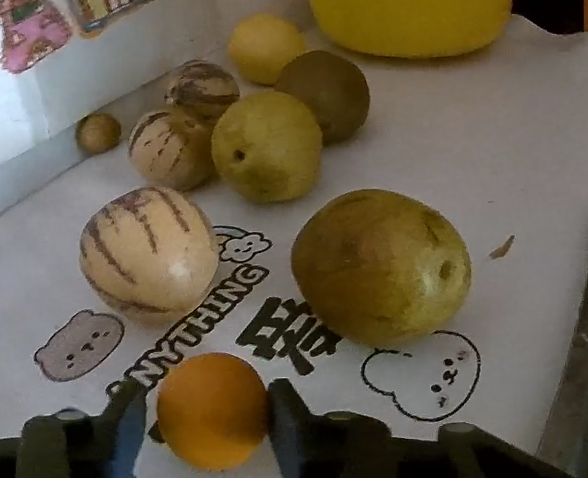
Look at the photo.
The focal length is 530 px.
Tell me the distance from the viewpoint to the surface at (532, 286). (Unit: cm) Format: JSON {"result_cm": 21.4}
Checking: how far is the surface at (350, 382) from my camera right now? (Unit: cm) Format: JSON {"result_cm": 18.6}
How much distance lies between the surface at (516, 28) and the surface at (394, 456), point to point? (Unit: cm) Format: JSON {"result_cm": 51.0}
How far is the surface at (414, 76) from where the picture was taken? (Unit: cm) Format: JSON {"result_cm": 40.3}
